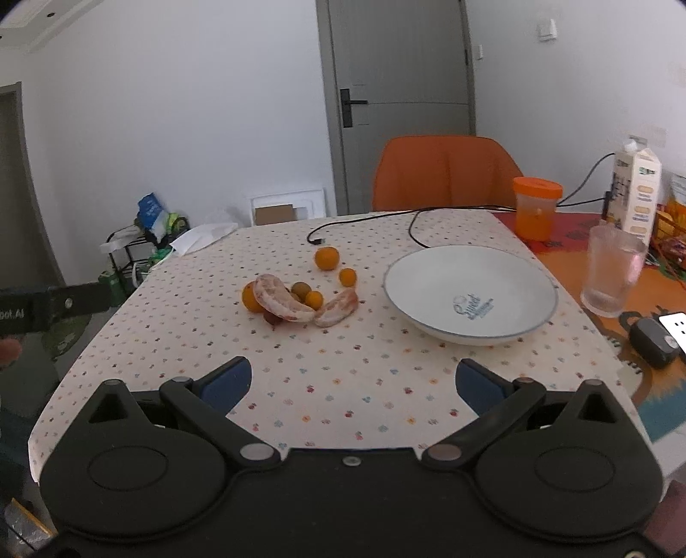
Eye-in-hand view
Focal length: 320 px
- Find the distance between the smaller segment at pixel column 339, row 312 and the camera. No need to be exact.
- approx. 37 cm
- In this image, is the large pomelo segment at pixel column 281, row 303 over 80 cm away from the camera?
- no
- Tell me the distance between the white bowl at pixel column 470, row 294 and the large pomelo segment at pixel column 281, row 303. No need to be exact.
- approx. 23 cm
- Would you say the orange-lidded jar at pixel column 536, row 208 sits under 100 cm away from the camera?
- yes
- I'm trying to figure out if the white bowl at pixel column 470, row 294 or the orange chair at pixel column 446, row 174 is closer to the camera. Which?
- the white bowl
- Range to pixel column 342, row 42? No need to be exact.
- approx. 143 cm
- Camera-to-pixel column 617, row 372 range? No need to be exact.
- approx. 23 cm
- Looking at this photo, would you say pixel column 474, row 163 is nearer to the camera than pixel column 270, row 147?
- yes
